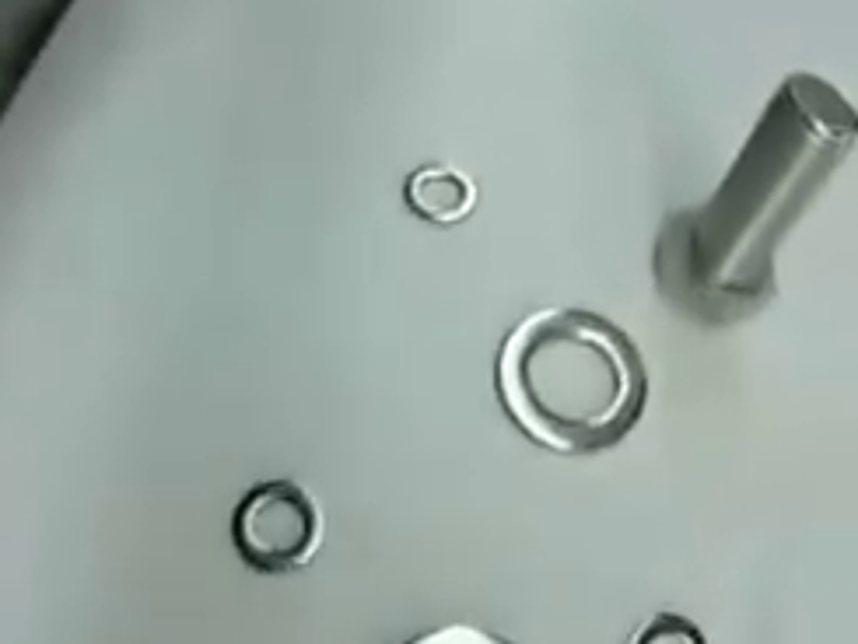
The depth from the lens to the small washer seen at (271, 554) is 0.15m.
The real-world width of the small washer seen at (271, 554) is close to 0.02m.
